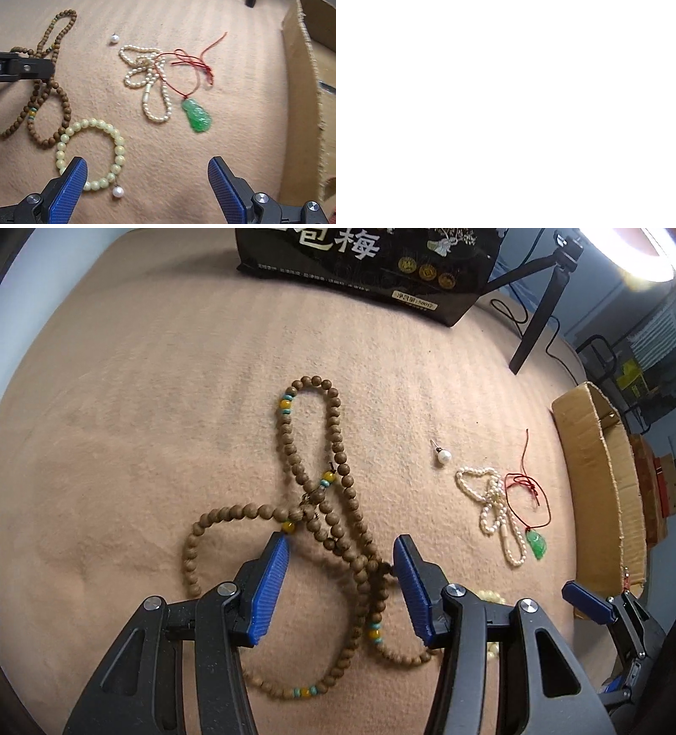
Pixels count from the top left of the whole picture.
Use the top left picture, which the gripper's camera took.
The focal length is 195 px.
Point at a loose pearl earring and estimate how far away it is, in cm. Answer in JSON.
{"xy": [114, 38], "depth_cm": 19.6}
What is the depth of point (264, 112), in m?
0.154
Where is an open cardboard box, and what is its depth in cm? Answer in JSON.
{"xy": [306, 74], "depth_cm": 11.4}
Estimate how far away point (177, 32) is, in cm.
20.0
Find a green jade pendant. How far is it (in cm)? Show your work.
Location: (197, 115)
Opposite edges: (189, 97), (205, 131)
Span in the image = √((205 − 189)² + (131 − 97)²) = 38 px
True span ≈ 3.2 cm
Depth = focal length × true span ÷ span in the image = 195 × 3.2 ÷ 38 = 16.4 cm
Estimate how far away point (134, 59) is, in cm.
18.8
